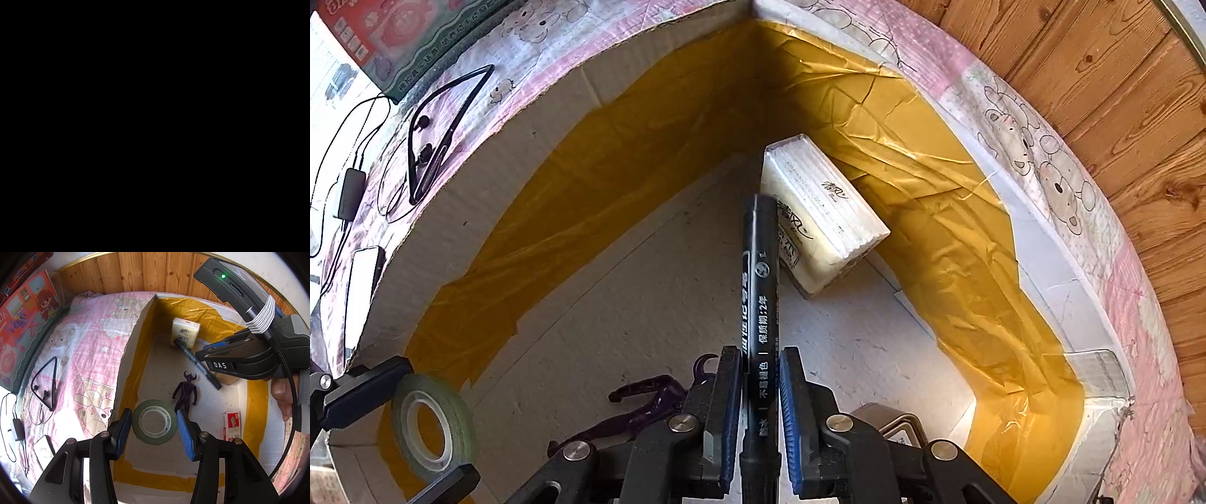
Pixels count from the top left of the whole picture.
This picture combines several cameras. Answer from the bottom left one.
Input: Checking: how far is the tissue pack at [185, 334] from my camera right now?
Output: 223 mm.
Input: Work out whether the pink teddy-print quilt at [87, 339] or point [124, 355] is the more distant one.
Output: The pink teddy-print quilt at [87, 339].
Input: Depth of point [148, 306] from the viewer?
Output: 173 mm.
Input: What's the depth to the cardboard box at [134, 345]?
Output: 147 mm.
Input: Find the distance between the tissue pack at [185, 334] and the pink teddy-print quilt at [87, 339].
Output: 264 mm.
Input: Need the closer of point [142, 348] and point [107, 397] to the camera.
Output: Point [142, 348].
Input: Judging by depth only, is point [247, 368] nearer to the viewer than point [124, 343]?
Output: Yes.
